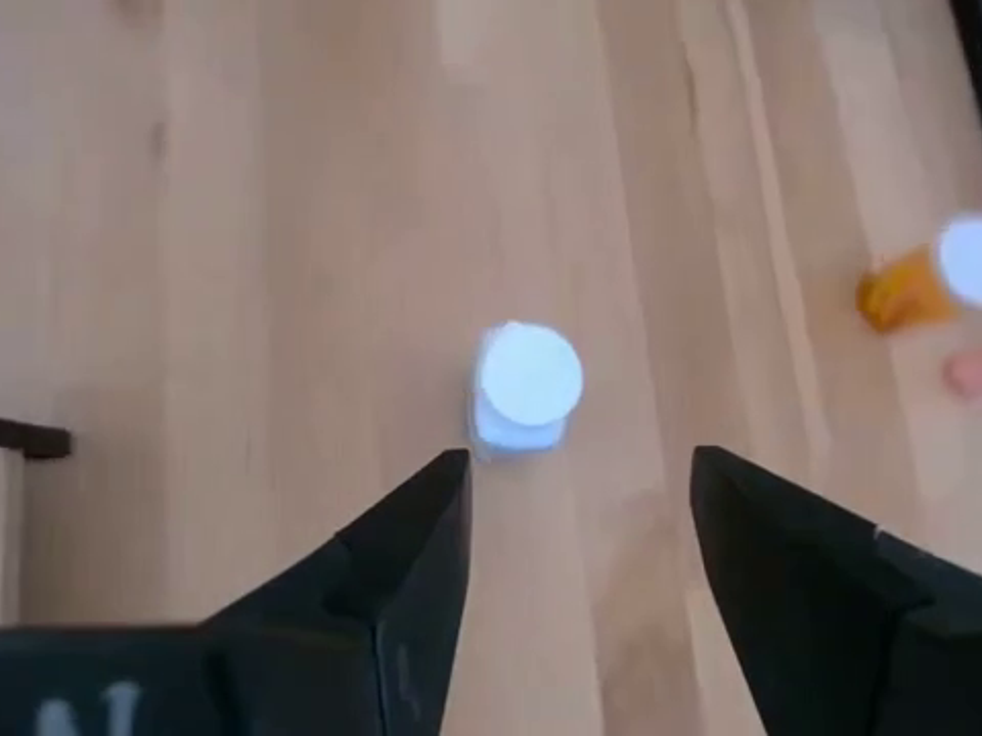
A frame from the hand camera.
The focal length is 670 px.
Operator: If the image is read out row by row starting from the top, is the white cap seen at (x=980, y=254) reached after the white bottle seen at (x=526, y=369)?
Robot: no
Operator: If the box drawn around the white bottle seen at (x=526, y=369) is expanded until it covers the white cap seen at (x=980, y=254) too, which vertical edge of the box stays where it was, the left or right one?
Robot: left
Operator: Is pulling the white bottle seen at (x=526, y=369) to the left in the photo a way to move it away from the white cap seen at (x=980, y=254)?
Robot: yes
